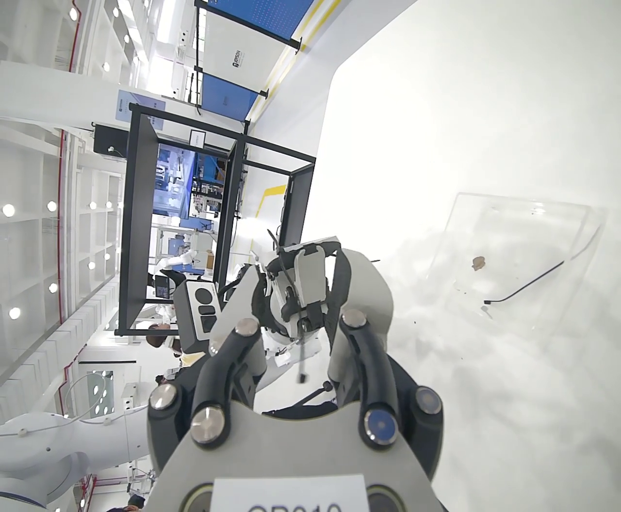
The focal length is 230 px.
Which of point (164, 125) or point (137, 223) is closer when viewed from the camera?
point (137, 223)

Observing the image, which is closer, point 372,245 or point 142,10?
point 372,245

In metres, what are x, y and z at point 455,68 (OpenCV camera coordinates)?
(0.174, -0.213, 0.266)

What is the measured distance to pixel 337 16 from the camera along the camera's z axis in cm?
173.4

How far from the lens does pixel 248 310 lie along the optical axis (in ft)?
0.330

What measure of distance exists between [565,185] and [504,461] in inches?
9.14

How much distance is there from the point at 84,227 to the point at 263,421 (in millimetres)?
5390

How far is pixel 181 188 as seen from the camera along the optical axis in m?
3.024

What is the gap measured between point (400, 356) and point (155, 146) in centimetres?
106.1

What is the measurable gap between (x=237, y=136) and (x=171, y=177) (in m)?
2.709

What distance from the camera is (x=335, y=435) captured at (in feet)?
0.190

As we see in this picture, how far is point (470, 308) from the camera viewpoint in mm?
227

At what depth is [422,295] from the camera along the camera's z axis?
0.277m

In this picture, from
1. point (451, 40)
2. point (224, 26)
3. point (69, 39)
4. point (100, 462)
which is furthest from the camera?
point (69, 39)

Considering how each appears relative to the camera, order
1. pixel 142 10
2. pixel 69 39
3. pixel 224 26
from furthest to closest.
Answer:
pixel 142 10
pixel 69 39
pixel 224 26

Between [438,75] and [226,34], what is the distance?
2759mm

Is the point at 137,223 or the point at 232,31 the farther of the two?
the point at 232,31

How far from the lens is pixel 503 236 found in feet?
0.684

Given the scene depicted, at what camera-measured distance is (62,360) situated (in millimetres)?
3119

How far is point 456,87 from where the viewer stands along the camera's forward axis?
263 mm

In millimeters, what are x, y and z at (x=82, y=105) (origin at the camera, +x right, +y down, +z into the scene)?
(-2457, -1549, 2342)

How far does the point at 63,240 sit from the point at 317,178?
4758mm

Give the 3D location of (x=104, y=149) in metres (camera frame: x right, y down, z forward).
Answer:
(-2.333, -1.124, 2.552)
